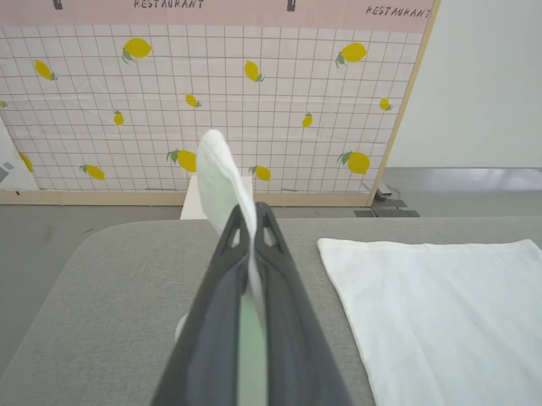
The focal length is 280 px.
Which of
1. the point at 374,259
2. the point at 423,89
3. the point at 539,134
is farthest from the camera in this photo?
the point at 539,134

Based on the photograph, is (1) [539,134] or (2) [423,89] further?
(1) [539,134]

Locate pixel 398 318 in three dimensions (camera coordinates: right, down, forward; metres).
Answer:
(0.157, 0.143, 0.360)

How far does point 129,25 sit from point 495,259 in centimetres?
92.6

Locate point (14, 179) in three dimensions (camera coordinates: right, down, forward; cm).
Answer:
(-95.7, -8.8, 91.1)

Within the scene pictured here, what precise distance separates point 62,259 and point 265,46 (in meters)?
0.91

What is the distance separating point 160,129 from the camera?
851 millimetres

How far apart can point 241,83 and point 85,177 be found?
66.7cm

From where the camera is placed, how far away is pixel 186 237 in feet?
1.50

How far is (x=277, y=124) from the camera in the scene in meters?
0.88

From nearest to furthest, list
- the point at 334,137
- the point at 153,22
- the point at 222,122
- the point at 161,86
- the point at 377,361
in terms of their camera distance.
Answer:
the point at 377,361 → the point at 153,22 → the point at 161,86 → the point at 222,122 → the point at 334,137

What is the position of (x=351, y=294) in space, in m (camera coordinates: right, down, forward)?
(0.105, 0.121, 0.380)

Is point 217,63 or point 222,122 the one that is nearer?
point 217,63

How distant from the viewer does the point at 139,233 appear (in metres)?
0.47

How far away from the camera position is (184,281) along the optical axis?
1.260 ft

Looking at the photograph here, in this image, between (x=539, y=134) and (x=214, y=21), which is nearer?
(x=214, y=21)

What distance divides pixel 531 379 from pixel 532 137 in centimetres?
128.7

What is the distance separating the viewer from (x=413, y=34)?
0.76 m

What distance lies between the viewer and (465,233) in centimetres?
51.5

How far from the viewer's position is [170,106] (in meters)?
0.81

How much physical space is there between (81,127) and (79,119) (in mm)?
28

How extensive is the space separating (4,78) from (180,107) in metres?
0.52

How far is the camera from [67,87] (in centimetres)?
73.4
